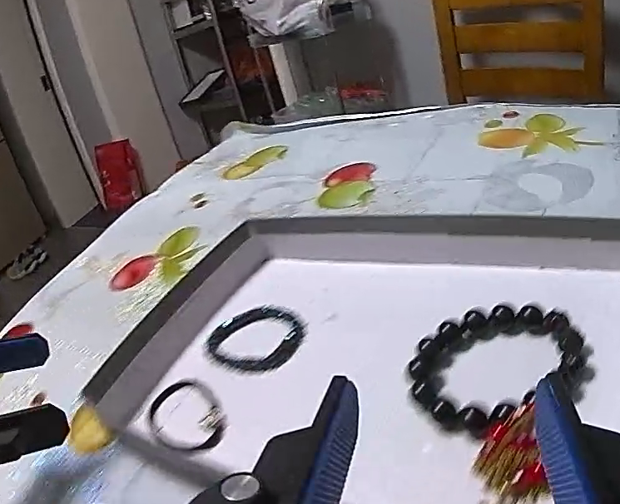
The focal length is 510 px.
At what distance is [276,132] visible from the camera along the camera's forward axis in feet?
2.281

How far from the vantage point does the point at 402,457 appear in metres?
0.214

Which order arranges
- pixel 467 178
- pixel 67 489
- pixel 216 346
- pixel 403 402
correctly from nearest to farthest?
pixel 403 402 → pixel 67 489 → pixel 216 346 → pixel 467 178

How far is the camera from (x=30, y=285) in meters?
2.712

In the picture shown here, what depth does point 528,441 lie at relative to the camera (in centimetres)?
18.4

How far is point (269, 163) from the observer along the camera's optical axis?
60.1cm

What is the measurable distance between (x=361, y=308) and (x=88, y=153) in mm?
2702

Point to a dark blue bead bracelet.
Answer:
(259, 313)

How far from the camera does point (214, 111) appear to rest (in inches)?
105.88

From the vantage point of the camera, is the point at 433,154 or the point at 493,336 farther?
the point at 433,154

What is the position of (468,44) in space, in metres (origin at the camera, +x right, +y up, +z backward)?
(0.357, 0.505, -1.120)

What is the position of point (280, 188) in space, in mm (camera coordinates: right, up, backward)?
(-32, 65, -528)

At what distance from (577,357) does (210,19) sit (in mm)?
2588

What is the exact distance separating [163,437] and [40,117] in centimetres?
347.1

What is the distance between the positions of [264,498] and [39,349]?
236mm

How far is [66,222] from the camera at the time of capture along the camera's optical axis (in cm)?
334.9

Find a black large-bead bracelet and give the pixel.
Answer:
(514, 315)

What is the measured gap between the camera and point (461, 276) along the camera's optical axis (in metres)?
0.307

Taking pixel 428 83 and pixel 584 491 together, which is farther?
pixel 428 83

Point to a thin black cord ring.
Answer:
[154, 416]

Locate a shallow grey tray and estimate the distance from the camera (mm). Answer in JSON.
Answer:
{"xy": [448, 236], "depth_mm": 310}
